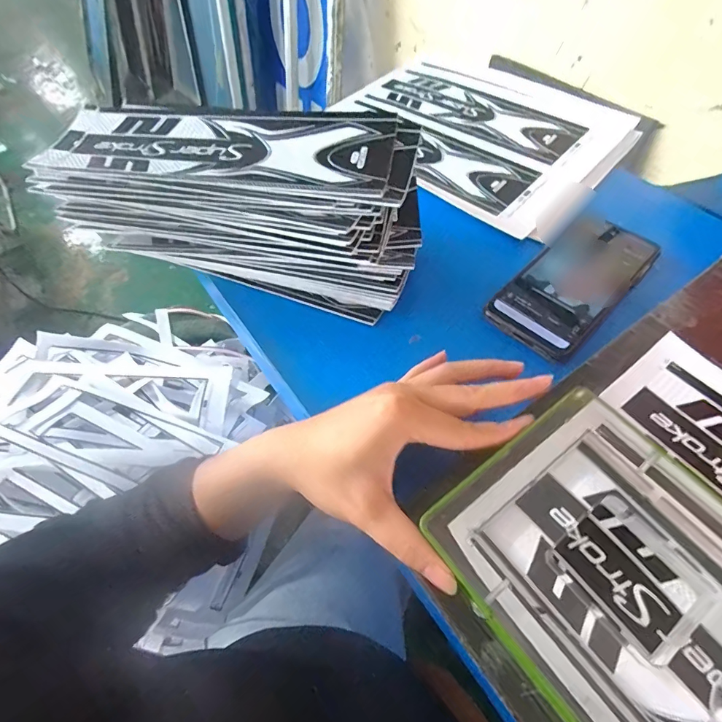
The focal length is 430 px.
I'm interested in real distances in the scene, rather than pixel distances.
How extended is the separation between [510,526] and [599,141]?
0.45 metres

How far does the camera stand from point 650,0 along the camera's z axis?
833mm

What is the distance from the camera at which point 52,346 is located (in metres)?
0.68

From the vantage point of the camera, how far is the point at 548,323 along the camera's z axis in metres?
0.35

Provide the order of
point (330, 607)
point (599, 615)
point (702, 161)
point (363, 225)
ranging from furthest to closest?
point (702, 161)
point (330, 607)
point (363, 225)
point (599, 615)

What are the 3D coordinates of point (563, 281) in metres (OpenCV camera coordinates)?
(0.173, -0.068, 0.370)

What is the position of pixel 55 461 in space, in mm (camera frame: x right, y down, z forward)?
(-402, 132, 569)

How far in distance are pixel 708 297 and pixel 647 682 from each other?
0.28 meters

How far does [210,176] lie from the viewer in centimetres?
32.5

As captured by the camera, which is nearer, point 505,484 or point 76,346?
point 505,484

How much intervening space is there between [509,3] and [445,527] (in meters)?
1.32

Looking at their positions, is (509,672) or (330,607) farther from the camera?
(330,607)

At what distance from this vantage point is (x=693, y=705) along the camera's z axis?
19.3cm

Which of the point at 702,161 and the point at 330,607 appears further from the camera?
the point at 702,161

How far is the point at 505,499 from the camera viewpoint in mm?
247

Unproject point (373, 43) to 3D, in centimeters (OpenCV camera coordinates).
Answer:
(4.3, -106.1, 144.4)

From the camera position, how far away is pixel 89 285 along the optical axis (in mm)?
2007

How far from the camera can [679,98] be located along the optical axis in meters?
0.85

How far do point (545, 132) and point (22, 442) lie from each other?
76.0cm

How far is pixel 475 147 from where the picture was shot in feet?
1.64

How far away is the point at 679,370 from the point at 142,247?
17.43 inches

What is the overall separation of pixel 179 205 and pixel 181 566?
0.47m

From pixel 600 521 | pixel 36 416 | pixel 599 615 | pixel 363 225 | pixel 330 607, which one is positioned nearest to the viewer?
pixel 599 615
